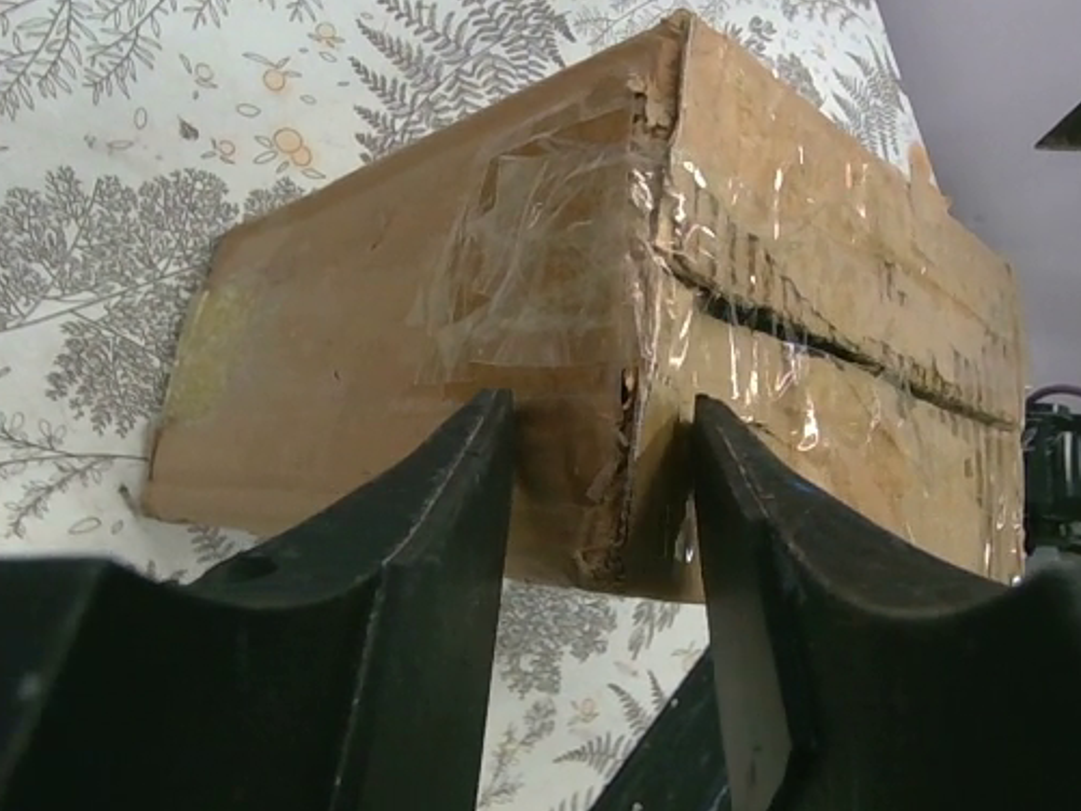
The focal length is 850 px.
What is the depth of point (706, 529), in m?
0.09
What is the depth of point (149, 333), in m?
0.28
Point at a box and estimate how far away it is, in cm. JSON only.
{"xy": [650, 231], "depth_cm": 14.0}
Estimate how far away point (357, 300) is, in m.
0.20
